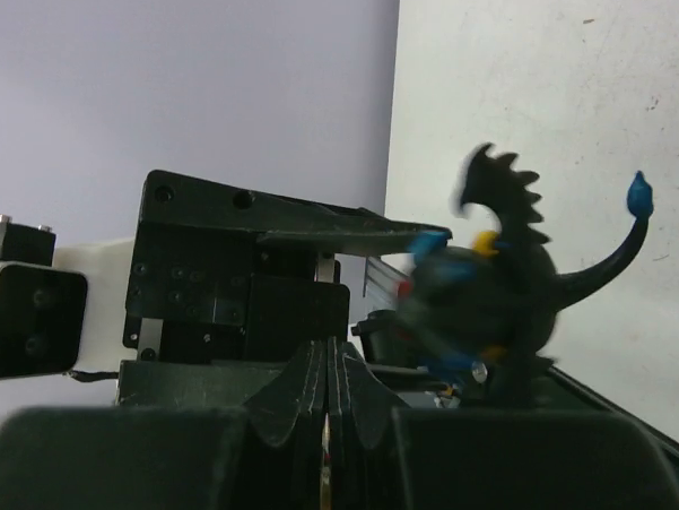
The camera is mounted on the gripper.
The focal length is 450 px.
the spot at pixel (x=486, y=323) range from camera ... 15.3 centimeters
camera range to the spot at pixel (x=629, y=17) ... 38.4 centimeters
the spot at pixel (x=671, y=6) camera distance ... 35.4 centimeters
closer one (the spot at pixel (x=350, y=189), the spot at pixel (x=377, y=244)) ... The spot at pixel (x=377, y=244)
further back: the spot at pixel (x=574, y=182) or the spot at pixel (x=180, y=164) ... The spot at pixel (x=180, y=164)
